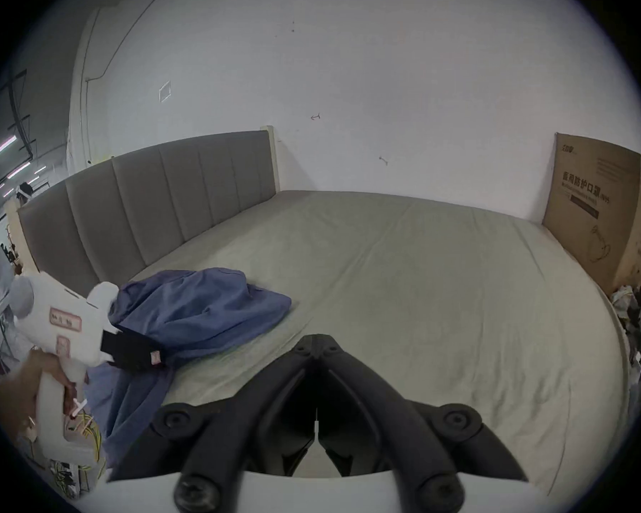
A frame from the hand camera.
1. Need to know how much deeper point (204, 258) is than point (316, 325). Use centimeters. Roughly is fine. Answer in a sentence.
The distance from the camera to point (204, 258) exceeds that to point (316, 325) by 20 centimeters.
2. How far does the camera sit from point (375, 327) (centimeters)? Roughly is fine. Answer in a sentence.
The camera sees point (375, 327) at a depth of 29 centimeters.
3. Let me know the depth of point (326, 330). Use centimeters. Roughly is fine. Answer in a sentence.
Point (326, 330) appears at a camera distance of 29 centimeters.
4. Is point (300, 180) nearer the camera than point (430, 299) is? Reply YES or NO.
NO.
